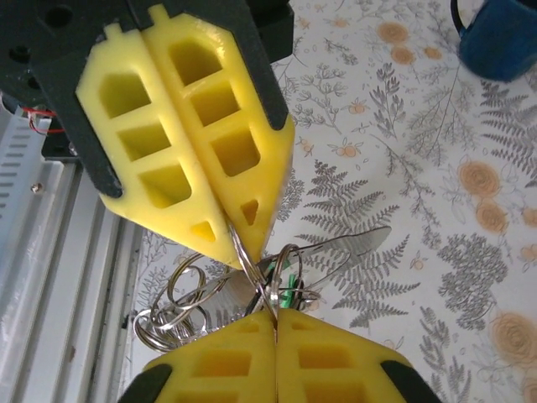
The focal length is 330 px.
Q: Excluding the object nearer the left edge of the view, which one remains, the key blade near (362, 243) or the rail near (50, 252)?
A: The key blade.
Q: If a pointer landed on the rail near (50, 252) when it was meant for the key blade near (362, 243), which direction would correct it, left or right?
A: Right.
